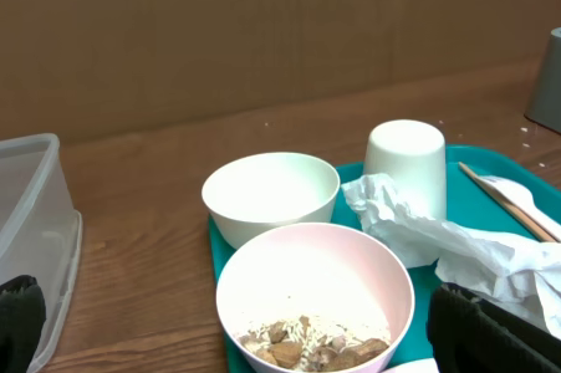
I need the distance between the fingertips and the white bowl at pixel <312, 267>. Answer in cm. Answer: The separation between the fingertips and the white bowl at pixel <312, 267> measures 20.1 centimeters.
